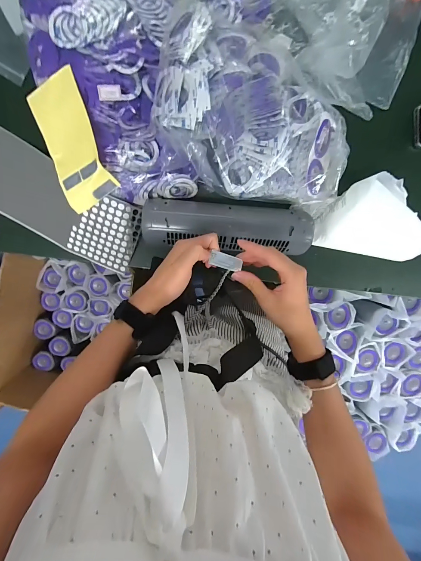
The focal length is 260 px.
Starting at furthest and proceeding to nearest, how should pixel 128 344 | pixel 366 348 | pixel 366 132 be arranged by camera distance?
pixel 366 348 → pixel 366 132 → pixel 128 344

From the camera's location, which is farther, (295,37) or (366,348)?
(366,348)

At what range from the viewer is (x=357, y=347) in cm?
72.7

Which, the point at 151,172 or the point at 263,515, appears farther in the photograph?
the point at 151,172

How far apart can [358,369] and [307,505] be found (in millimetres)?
645

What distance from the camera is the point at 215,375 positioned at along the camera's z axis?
329mm

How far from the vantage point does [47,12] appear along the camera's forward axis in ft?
1.383

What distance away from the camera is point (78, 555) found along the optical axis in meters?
0.142

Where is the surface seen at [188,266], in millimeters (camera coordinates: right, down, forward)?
(-26, -17, 322)

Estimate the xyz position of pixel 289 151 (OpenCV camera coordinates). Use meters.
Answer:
(0.133, -0.219, 0.449)

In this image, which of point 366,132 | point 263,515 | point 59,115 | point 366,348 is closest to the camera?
point 263,515

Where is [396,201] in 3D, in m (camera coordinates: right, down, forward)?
(0.347, -0.148, 0.493)

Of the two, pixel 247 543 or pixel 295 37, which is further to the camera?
pixel 295 37

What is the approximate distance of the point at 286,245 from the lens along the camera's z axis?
486 mm

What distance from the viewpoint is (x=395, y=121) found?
1.714 feet

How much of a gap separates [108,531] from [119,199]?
0.459 meters

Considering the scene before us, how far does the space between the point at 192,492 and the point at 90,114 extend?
530 mm

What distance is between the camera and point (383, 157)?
1.721 feet

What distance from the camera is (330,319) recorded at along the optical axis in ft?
2.347

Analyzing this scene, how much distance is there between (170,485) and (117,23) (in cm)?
61.3

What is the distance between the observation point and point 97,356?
0.304m

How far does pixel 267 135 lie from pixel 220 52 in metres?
0.140

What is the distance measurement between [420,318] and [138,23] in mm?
893
